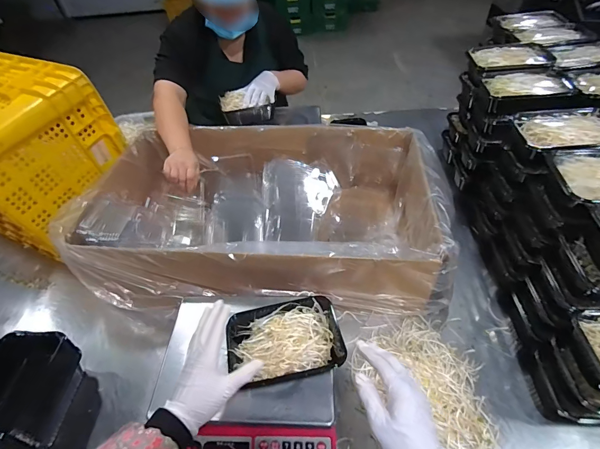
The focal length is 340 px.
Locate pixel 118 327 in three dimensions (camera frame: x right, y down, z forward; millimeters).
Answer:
(-400, 226, 738)

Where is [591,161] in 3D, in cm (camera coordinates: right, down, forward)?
(48.8, -10.6, 56.0)

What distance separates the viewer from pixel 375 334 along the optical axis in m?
0.693

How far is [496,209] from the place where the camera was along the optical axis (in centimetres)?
75.8

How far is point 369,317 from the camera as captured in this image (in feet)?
2.360

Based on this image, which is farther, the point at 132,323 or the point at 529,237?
the point at 132,323

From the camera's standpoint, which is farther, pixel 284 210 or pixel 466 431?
pixel 284 210

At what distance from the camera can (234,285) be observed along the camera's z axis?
669 millimetres

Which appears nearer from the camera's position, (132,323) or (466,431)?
(466,431)

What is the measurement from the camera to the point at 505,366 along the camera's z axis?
0.656 m

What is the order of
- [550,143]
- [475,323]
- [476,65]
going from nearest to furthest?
1. [550,143]
2. [475,323]
3. [476,65]

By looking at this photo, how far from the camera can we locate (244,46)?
3.437 feet

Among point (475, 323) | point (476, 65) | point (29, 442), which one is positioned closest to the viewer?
point (29, 442)

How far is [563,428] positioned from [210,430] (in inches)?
23.21

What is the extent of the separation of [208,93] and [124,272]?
2.186ft

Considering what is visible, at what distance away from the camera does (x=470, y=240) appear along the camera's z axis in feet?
2.796

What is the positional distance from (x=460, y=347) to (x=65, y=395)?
2.513ft

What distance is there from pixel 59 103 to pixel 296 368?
2.368ft

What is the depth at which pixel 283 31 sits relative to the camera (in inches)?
40.51

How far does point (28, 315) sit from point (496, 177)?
112.8 cm

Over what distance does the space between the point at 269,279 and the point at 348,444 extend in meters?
0.313

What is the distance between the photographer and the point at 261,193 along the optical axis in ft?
2.827

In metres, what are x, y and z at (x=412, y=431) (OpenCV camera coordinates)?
(0.118, 0.217, 0.351)
